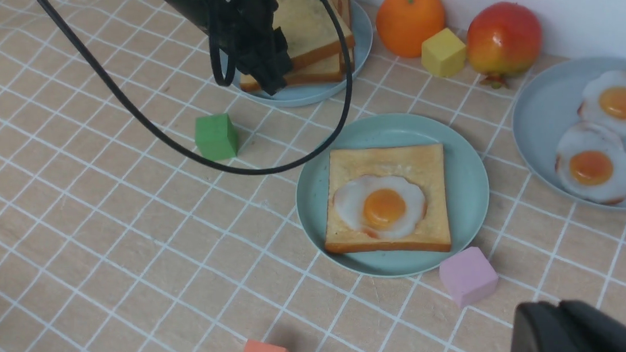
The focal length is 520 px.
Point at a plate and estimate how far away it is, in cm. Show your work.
Pixel: (393, 130)
Edges: (329, 258), (460, 135)
Span in pixels = √((460 - 329)² + (258 - 135)²) = 180 px
True span ≈ 18.3 cm
Depth = focal length × true span / span in pixels = 520 × 18.3 / 180 = 52.9 cm
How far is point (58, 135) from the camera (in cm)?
62.1
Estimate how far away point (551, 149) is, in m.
0.529
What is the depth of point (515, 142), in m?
0.540
